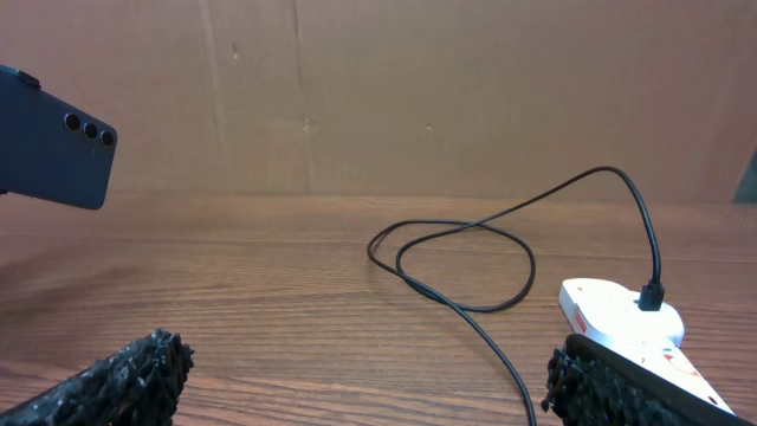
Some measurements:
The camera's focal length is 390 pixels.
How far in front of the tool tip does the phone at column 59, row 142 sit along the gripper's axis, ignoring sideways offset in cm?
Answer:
20.6cm
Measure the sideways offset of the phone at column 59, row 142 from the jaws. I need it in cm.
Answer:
Left 23.7cm
